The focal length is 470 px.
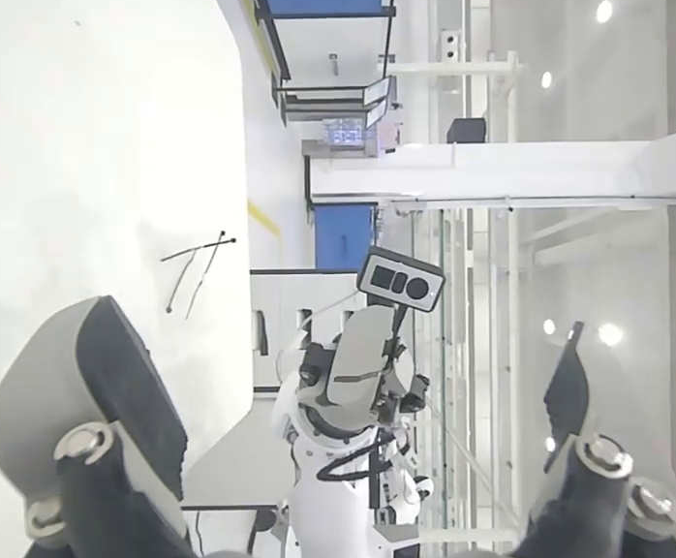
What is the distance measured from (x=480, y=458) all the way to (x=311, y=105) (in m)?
3.772

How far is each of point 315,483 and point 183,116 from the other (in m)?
0.406

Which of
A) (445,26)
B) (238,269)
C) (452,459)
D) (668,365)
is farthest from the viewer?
(452,459)

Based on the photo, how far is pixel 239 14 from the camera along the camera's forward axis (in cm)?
243.6

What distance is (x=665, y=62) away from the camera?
8.863ft

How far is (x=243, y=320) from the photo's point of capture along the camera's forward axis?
2.358 ft

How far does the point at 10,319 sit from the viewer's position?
24.6cm

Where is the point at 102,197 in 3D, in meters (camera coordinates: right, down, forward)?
(-0.179, -0.062, 0.342)

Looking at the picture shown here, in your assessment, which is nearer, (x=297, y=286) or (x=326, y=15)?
(x=297, y=286)

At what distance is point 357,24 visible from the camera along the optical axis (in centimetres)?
283.8

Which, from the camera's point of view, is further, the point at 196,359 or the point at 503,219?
the point at 503,219

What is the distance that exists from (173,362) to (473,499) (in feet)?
15.971

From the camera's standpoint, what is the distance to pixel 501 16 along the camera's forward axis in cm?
421.9

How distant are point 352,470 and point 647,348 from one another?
10.568 feet

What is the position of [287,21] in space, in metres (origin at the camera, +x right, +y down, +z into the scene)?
(-0.314, -1.591, 2.823)

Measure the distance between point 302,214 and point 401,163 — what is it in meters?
1.180

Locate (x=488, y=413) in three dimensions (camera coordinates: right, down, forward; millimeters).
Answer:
(1549, 1379, 4514)

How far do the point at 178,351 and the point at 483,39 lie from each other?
15.427ft

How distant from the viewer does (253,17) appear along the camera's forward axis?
9.005 ft

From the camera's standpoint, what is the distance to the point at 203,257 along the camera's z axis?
1.823 ft

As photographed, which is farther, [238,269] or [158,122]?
[238,269]

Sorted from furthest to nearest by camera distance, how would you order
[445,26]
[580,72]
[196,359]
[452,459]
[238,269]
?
[452,459] > [445,26] > [580,72] > [238,269] > [196,359]

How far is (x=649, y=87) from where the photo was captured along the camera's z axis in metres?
2.805
